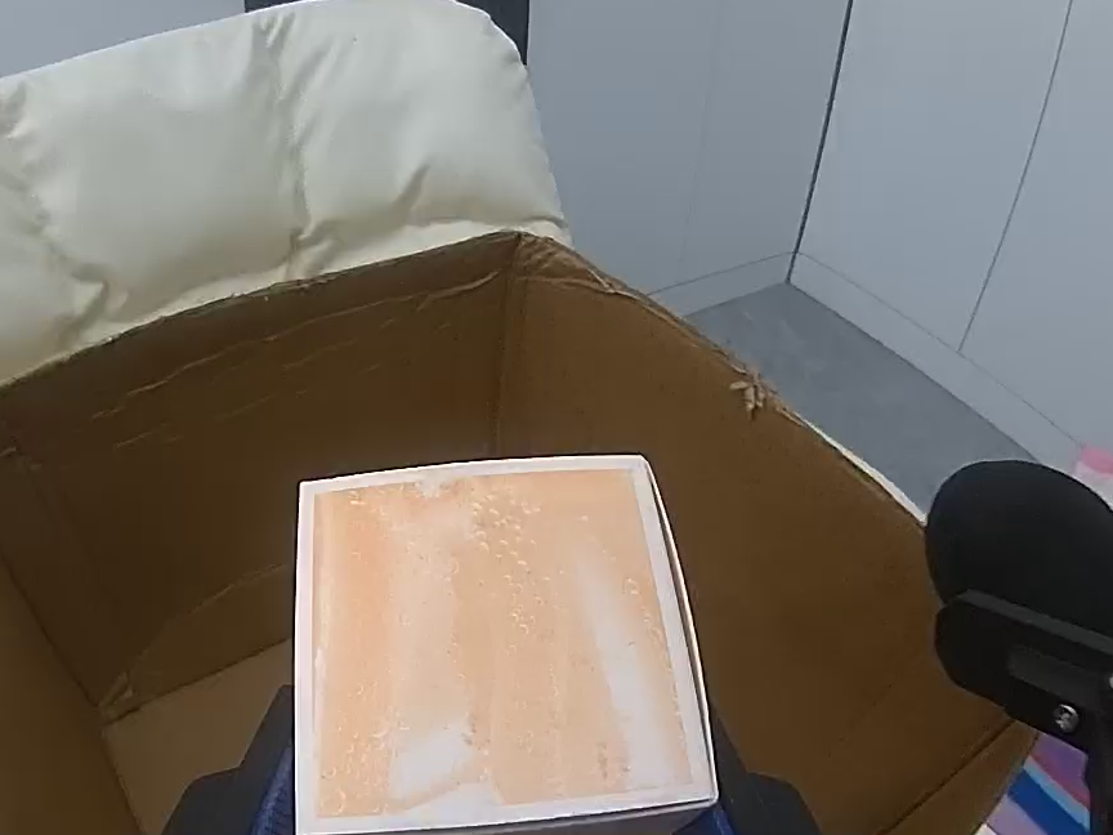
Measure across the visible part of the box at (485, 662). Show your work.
Real size: about 5.1 cm
Endpoints: (293, 674), (698, 650)
Size in the image = sqrt((698 - 293)^2 + (674 - 650)^2) = 406 px
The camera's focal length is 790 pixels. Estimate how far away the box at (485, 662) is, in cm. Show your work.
Distance from the camera = focal length * real size / size in the image = 790 * 5.1 / 406 = 9.9 cm
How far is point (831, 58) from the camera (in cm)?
122.1
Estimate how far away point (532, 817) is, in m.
0.09
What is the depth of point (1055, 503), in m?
0.14
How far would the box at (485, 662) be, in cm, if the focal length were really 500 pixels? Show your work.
Distance from the camera = focal length * real size / size in the image = 500 * 5.1 / 406 = 6.3 cm
